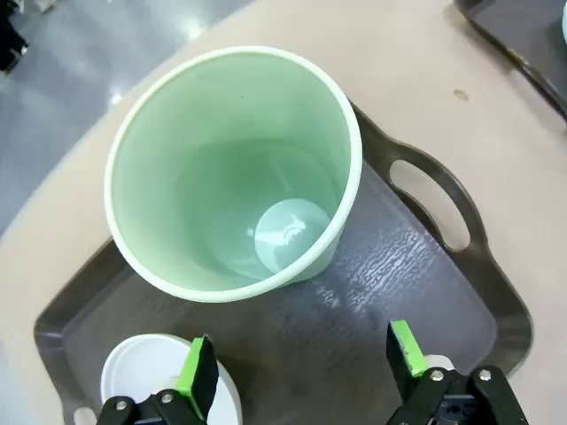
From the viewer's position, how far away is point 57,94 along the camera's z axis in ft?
4.318

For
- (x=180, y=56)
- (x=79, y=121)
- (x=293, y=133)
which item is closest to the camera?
(x=293, y=133)

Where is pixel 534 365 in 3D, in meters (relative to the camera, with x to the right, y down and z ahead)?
(0.241, 0.137, 0.209)

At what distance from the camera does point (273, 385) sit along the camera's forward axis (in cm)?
22.2

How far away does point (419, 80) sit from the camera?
0.867 feet

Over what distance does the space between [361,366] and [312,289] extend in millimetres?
71

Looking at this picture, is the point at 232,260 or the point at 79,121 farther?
the point at 79,121

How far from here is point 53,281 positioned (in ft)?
0.823

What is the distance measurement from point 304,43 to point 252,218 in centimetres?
18.2

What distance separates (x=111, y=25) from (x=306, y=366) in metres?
1.890

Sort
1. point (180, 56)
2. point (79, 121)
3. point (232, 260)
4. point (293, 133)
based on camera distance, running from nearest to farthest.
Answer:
point (293, 133) → point (232, 260) → point (180, 56) → point (79, 121)

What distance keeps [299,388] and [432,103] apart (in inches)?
10.59

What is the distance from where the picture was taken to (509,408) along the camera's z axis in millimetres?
66

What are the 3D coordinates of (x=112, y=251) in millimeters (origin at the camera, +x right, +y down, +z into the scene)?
(-141, 28, 249)

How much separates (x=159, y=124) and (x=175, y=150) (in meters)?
0.017

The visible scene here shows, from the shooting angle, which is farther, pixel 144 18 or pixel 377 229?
pixel 144 18

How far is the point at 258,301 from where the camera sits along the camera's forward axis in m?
0.234

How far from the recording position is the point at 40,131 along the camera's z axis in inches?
50.66

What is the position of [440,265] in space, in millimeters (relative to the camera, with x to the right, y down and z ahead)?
(127, 36, 228)

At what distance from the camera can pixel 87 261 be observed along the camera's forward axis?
0.246 metres

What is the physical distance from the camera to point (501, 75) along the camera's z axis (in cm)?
25.8

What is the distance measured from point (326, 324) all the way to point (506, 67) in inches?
12.82

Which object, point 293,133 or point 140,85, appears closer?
point 293,133
